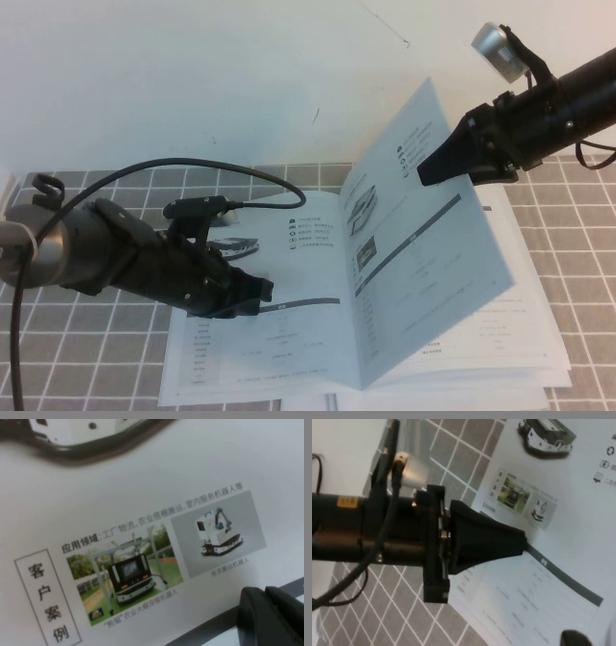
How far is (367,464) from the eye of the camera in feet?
2.182

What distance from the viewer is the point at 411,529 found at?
32.3cm

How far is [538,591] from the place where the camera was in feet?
1.134

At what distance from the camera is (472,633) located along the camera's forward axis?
0.412m

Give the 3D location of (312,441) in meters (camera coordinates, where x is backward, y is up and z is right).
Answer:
(-0.865, 0.195, -0.322)

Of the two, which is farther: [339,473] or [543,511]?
[339,473]

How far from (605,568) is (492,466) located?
0.637ft

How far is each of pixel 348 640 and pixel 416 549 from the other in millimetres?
348

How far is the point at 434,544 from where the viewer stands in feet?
1.042

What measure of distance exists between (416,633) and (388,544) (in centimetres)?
19.6

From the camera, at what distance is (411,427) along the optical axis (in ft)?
1.024

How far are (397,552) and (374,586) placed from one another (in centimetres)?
26.6

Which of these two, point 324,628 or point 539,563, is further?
point 324,628

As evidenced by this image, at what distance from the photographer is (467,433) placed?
19.19 inches

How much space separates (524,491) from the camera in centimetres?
38.5

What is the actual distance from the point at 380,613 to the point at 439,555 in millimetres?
262

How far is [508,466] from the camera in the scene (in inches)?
16.41

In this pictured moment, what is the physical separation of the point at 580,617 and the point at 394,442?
0.653 ft

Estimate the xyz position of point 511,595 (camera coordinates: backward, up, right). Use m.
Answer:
(-0.373, -0.062, 0.046)

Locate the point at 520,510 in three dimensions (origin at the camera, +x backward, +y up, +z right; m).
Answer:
(-0.384, 0.022, 0.056)
